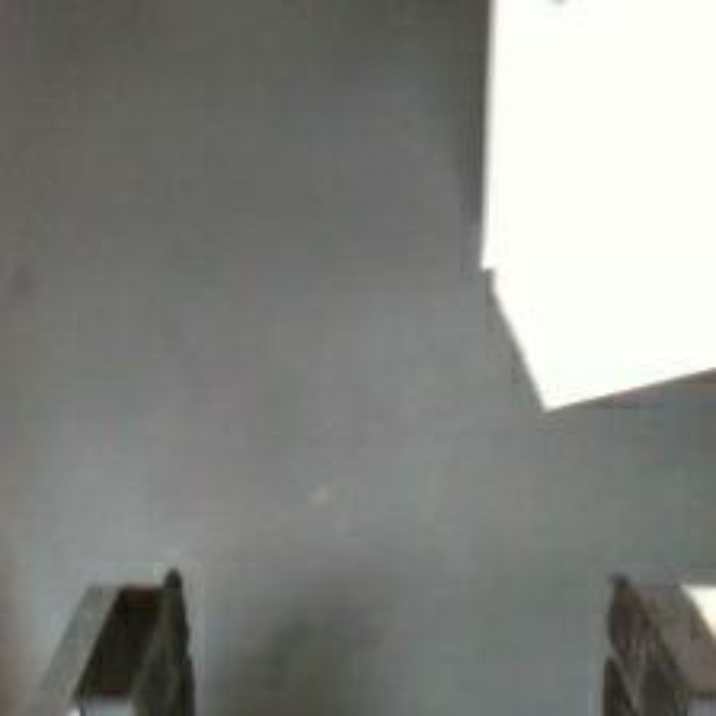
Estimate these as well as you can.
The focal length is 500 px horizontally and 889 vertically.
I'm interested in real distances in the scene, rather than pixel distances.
(1) Length of the straight line joining the spot at pixel (359, 180) and the spot at pixel (222, 292)? Round it. Answer in a sentence.
Solution: The 3D distance between the spot at pixel (359, 180) and the spot at pixel (222, 292) comes to 4 centimetres.
(2) Check: the spot at pixel (241, 135) nearer than 7 centimetres to camera? Answer yes or no.
Solution: no
(3) Quick one: how much further out is the spot at pixel (695, 564) than the spot at pixel (222, 292)? Round it. Answer in a sentence.
Solution: The extra depth of the spot at pixel (695, 564) over the spot at pixel (222, 292) is 5 centimetres.
